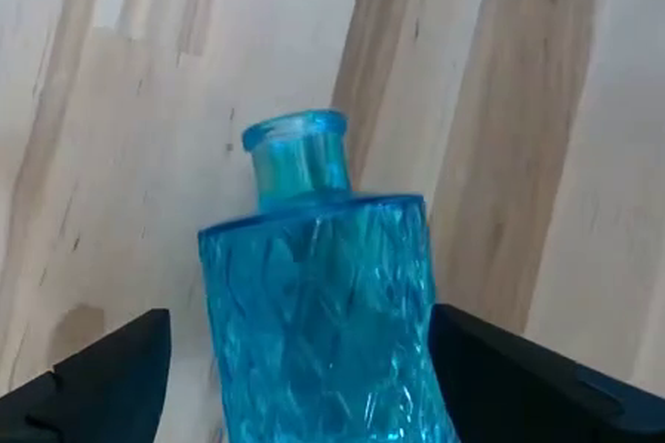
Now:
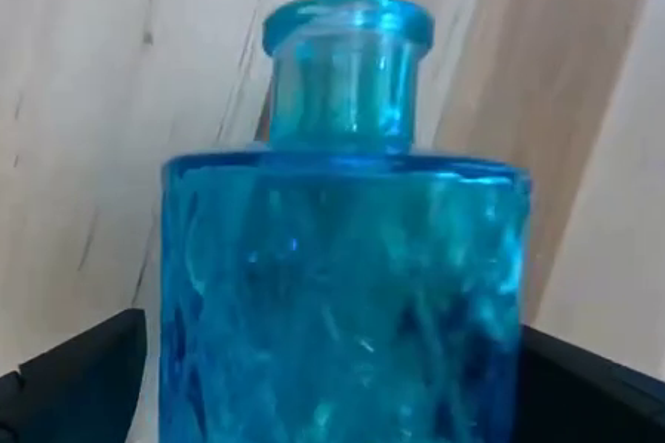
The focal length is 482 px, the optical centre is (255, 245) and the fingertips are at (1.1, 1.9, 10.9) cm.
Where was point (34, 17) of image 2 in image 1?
[155, 139]
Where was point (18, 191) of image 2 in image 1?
[145, 252]
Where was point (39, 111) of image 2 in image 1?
[157, 200]
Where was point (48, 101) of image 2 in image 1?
[163, 192]
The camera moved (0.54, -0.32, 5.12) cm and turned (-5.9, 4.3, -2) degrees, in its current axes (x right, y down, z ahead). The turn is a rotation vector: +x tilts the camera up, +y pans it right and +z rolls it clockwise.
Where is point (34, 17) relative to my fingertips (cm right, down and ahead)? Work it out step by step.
In image 1: (155, 139)
Lens distortion: small
Corrected for the turn = (155, 139) rotated by (5.9, -4.3, 2) degrees = (118, 79)
Shift in x = 118 - 34 = 84 px
Pixels from centre = 118 - 255 = -137 px
Depth = (focal length · move right - pixels from centre · move ahead) / shift = (482 · 0.54 - (-137) · 5.12) / 84 = (260.28 - (-701.44)) / 84 = 961.72 / 84 = 11.4 cm
Right of the camera = (x - centre x) · depth / focal length = (34 - 255) · 11.4 / 482 = -5.2 cm
Down from the camera = (y - centre y) · depth / focal length = (17 - 245) · 11.4 / 482 = -5.4 cm
Offset = (right, down, depth) - fingertips = (-5.2, -5.4, 11.4) - (1.1, 1.9, 10.9) = (-6.3, -7.3, 0.5) cm
Between the fingers? no
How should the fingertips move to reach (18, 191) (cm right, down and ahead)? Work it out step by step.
In image 1: (145, 252)
Lens distortion: small
Corrected for the turn = (145, 252) rotated by (5.9, -4.3, 2) degrees = (106, 197)
Shift in x = 106 - 18 = 88 px
Pixels from centre = 106 - 255 = -149 px
Depth = (focal length · move right - pixels from centre · move ahead) / shift = (482 · 0.54 - (-149) · 5.12) / 88 = (260.28 - (-762.88)) / 88 = 1023.16 / 88 = 11.6 cm
Right of the camera = (x - centre x) · depth / focal length = (18 - 255) · 11.6 / 482 = -5.7 cm
Down from the camera = (y - centre y) · depth / focal length = (191 - 245) · 11.6 / 482 = -1.3 cm
Offset = (right, down, depth) - fingertips = (-5.7, -1.3, 11.6) - (1.1, 1.9, 10.9) = (-6.8, -3.2, 0.7) cm
Between the fingers? no
